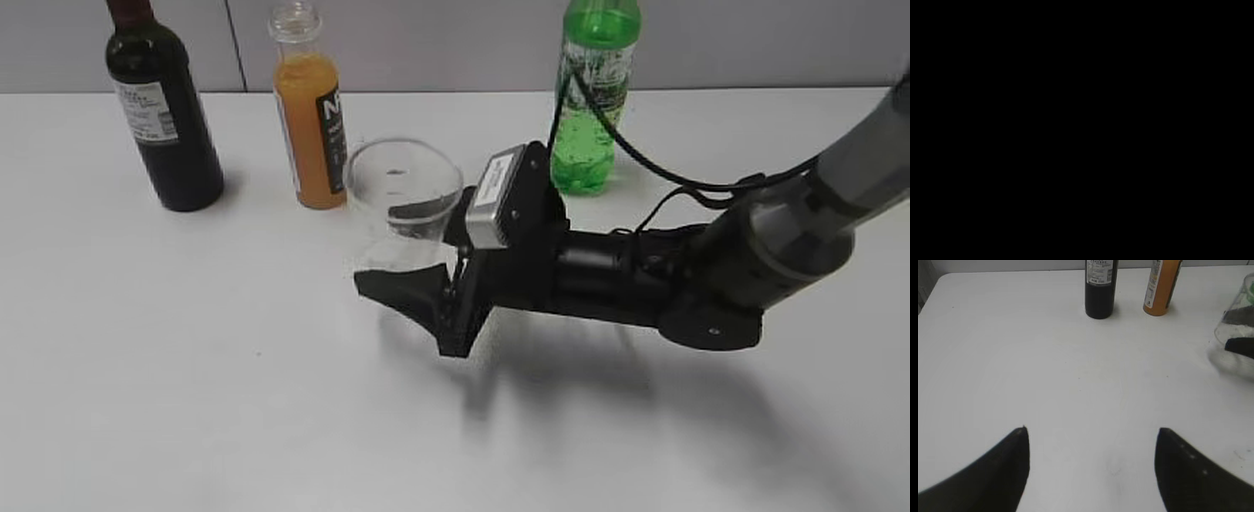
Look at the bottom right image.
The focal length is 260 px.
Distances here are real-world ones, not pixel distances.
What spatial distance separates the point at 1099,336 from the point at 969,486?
429 millimetres

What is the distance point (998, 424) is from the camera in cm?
35.8

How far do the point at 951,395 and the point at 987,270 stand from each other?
1.237ft

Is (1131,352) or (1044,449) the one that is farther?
(1131,352)

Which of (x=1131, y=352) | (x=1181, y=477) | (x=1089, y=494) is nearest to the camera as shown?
(x=1181, y=477)

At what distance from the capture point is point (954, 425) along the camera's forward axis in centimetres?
35.6

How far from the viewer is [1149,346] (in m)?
0.46

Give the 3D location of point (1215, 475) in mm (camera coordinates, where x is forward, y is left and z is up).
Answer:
(79, -39, -29)

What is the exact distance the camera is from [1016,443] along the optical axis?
0.10 meters

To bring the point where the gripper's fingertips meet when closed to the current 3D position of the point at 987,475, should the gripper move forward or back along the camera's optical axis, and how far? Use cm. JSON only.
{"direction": "back", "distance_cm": 4.1}

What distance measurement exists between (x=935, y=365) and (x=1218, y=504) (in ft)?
1.53

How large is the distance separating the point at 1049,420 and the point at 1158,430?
15.1cm

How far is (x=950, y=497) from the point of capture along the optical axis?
66 millimetres

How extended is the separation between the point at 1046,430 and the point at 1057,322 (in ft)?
0.79

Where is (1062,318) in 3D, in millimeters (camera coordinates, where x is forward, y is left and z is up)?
(521, 50, 123)

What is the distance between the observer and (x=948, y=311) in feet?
1.73

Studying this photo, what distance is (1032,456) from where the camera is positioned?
0.33 meters

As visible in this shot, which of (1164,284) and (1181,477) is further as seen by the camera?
(1164,284)

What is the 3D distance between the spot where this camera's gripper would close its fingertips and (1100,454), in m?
0.22

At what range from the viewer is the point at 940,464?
32.1 cm

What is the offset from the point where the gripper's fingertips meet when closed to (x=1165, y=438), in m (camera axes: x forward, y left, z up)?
(-0.014, -0.030, 0.008)

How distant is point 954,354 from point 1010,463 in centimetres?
41.1

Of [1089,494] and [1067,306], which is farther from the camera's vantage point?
[1067,306]

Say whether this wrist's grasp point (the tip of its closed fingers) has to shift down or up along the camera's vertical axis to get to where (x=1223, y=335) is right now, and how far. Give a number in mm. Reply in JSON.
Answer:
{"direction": "up", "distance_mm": 99}

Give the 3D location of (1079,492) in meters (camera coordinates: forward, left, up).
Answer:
(0.298, 0.009, -0.130)

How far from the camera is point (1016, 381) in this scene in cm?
40.9

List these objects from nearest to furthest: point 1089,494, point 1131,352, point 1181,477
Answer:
point 1181,477, point 1089,494, point 1131,352
